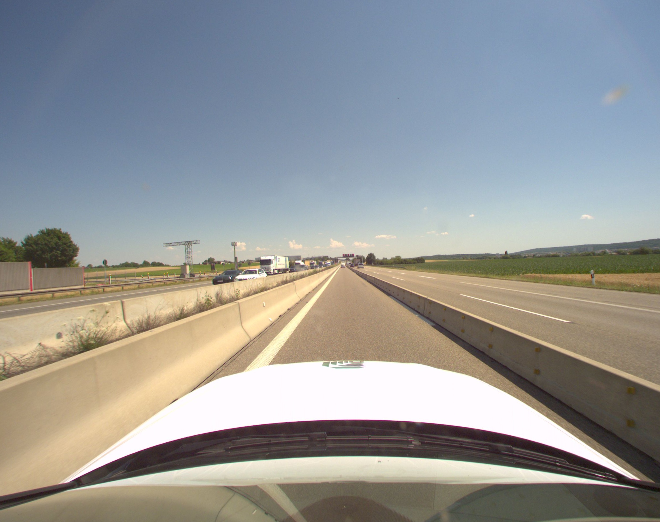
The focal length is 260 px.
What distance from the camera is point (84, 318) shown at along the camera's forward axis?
15.5ft

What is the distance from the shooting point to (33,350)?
4273 mm

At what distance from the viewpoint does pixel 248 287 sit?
1390 centimetres

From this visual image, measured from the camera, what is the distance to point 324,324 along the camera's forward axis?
657 cm

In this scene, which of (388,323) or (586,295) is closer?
(388,323)

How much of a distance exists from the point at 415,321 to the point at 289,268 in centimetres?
6254

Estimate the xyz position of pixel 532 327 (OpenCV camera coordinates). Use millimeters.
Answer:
(4819, 1548, 5894)

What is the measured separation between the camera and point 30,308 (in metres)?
14.6

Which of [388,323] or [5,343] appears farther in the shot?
[388,323]

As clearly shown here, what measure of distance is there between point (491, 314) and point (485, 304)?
204 cm

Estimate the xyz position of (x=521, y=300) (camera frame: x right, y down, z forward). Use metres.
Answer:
(7.85, 1.58, 10.19)

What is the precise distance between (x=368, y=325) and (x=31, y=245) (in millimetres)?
68470

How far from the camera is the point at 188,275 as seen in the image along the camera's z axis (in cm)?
4438

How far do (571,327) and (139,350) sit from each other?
8.22 m

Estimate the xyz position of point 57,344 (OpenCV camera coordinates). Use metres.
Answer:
(-4.64, 1.40, 4.56)

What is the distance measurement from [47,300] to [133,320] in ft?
66.9

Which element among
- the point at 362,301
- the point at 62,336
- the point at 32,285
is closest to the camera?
the point at 62,336

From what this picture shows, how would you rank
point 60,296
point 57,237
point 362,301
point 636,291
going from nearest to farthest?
point 362,301, point 636,291, point 60,296, point 57,237

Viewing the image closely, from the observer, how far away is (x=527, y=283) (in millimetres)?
17744

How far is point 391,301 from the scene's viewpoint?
33.7 ft

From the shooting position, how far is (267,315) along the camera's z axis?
6750 mm

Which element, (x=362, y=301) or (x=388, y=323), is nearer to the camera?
(x=388, y=323)

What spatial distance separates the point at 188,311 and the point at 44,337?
3.40 metres
